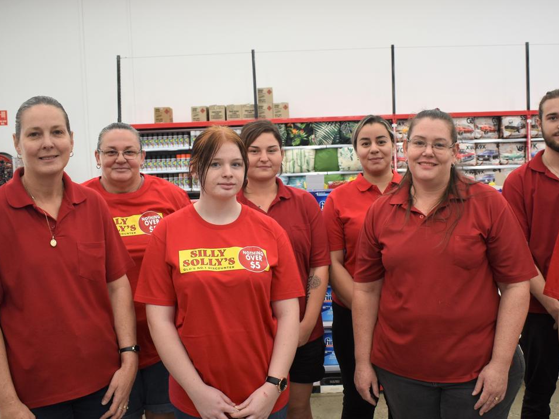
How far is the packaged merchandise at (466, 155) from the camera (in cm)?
645.7
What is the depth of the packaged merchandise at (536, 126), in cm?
646.1
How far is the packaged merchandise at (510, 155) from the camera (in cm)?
649.6
